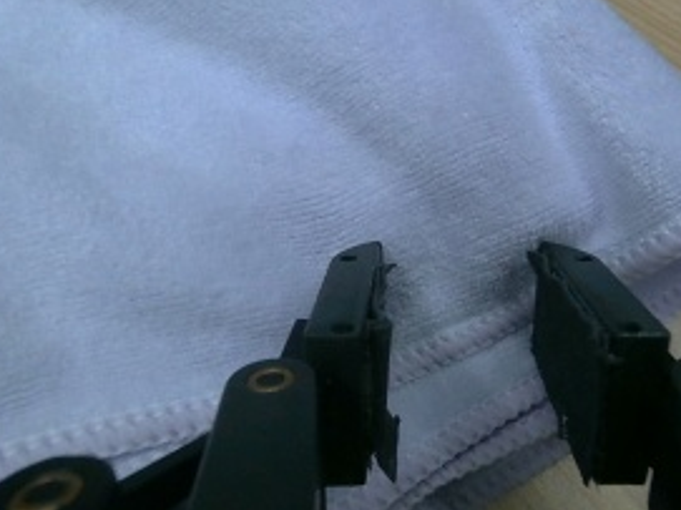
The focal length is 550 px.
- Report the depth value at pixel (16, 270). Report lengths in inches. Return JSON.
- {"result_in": 4.6}
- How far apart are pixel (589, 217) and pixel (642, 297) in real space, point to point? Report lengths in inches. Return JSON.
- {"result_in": 0.8}
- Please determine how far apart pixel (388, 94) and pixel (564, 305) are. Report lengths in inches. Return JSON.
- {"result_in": 2.6}
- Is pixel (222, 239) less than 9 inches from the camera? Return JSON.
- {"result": true}
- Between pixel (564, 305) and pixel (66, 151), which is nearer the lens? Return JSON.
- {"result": "pixel (564, 305)"}
